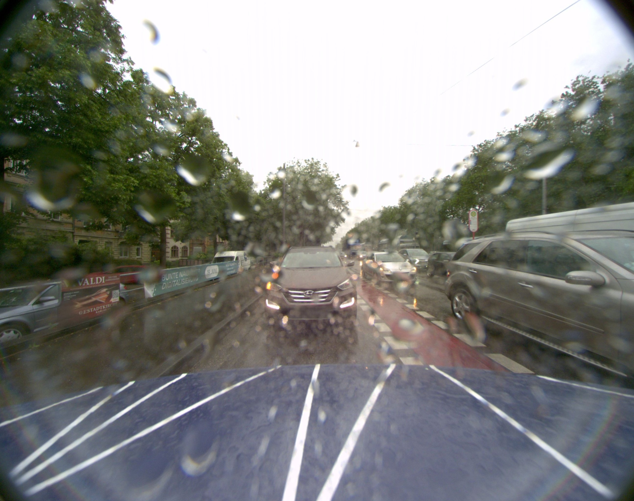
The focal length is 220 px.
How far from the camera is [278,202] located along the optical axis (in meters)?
42.1

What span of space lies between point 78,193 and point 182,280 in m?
4.84

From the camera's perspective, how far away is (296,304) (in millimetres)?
4049

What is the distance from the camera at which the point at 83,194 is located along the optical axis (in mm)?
7653

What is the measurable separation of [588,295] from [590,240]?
164 inches

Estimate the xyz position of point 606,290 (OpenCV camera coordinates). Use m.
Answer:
(2.94, 0.38, 2.27)

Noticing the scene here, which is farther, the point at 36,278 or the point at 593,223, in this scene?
the point at 36,278

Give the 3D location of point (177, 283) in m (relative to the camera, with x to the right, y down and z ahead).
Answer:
(-4.66, 1.00, 7.39)

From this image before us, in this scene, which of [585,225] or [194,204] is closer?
[585,225]

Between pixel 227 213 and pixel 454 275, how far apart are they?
29.5 metres

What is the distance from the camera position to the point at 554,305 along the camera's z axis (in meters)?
2.67

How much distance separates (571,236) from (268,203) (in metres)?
35.0

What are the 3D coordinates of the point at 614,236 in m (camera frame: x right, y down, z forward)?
(6.06, -0.34, 4.55)

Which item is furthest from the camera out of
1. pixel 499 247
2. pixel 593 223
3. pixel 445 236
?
pixel 445 236

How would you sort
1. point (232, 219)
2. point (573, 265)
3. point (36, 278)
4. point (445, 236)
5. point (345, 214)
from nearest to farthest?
point (573, 265) < point (36, 278) < point (232, 219) < point (345, 214) < point (445, 236)

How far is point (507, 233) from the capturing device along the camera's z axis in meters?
7.13

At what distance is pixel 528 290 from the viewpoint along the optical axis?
3.05m

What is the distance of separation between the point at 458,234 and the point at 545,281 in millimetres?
61357

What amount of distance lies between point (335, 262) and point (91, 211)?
9.33 m

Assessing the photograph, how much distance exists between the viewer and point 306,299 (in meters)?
3.94

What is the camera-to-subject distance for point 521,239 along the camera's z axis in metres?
6.63

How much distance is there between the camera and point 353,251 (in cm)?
4190

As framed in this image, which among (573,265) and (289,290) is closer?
(573,265)
